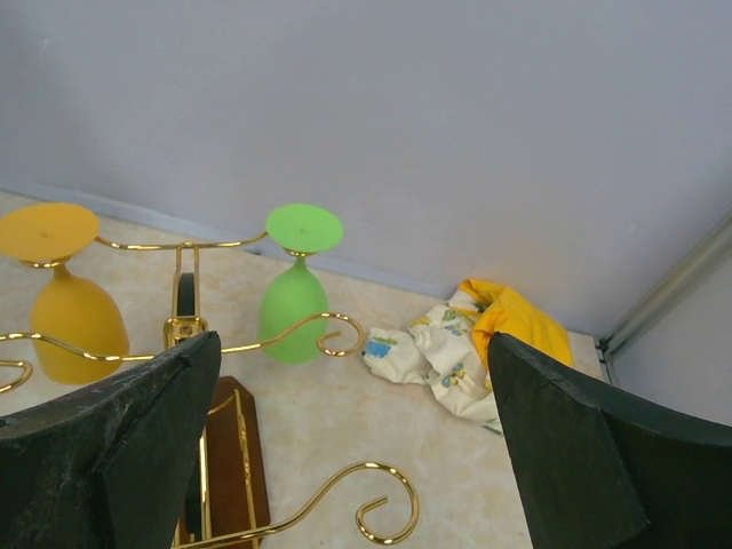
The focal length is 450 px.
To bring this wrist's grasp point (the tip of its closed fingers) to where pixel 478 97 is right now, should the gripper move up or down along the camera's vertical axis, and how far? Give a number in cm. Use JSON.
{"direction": "up", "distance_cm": 24.3}

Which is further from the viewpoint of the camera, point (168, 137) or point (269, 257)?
point (269, 257)

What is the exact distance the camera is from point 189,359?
0.121 m

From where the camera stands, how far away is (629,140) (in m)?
0.559

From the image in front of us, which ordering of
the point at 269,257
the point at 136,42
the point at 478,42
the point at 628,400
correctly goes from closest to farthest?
the point at 628,400
the point at 478,42
the point at 136,42
the point at 269,257

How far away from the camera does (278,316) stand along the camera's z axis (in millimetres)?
476

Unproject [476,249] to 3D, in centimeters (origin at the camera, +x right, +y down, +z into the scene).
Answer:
(17.6, -4.5, 71.5)

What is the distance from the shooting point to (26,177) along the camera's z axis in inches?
29.15

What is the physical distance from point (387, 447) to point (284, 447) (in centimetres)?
12.8

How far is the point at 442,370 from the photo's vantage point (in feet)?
1.950

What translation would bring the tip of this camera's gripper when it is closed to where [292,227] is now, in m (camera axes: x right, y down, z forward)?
(-0.067, -0.069, 0.283)

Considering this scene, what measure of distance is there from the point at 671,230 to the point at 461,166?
1.057ft

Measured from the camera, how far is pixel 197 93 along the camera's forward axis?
599mm

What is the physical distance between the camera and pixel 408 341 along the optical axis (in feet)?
2.123

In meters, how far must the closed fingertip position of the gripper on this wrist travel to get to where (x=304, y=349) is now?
0.368

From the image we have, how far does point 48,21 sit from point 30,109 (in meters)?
0.150

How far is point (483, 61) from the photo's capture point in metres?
0.520

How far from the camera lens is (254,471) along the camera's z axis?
1.633 ft

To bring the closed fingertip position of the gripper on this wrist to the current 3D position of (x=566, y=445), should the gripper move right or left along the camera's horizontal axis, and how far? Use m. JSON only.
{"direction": "right", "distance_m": 0.046}

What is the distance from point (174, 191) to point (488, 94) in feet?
1.641

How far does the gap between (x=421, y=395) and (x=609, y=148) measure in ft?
1.341

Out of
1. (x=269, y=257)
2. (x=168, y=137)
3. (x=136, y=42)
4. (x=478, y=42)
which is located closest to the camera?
(x=478, y=42)

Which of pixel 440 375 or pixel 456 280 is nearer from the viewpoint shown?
pixel 440 375

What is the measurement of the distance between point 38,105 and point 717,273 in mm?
998

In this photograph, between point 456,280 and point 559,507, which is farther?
point 456,280

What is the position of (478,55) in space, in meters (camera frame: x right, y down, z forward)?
(0.131, -0.259, 0.517)

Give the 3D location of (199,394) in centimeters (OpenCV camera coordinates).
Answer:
(-4.8, 3.3, 12.9)
